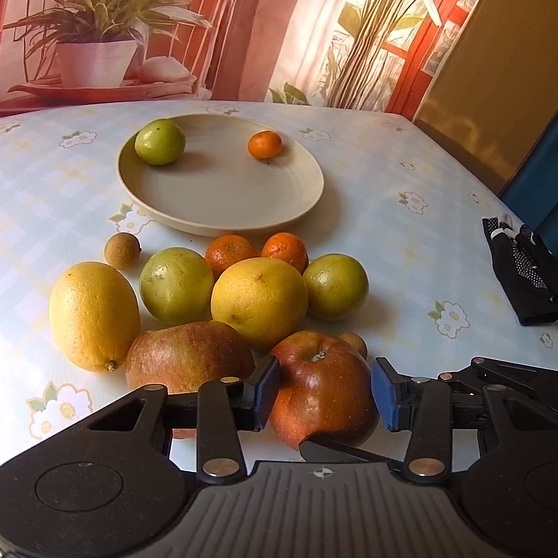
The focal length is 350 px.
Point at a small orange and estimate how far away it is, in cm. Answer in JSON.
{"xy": [285, 247], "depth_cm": 23.5}
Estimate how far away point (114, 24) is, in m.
0.35
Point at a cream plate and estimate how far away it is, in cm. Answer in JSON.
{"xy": [217, 190], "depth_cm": 30.3}
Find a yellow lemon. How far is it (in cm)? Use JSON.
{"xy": [93, 308], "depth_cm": 14.2}
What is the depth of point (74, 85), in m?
0.39
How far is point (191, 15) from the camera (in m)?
0.40
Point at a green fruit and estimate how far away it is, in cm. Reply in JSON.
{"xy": [336, 280], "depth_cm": 22.7}
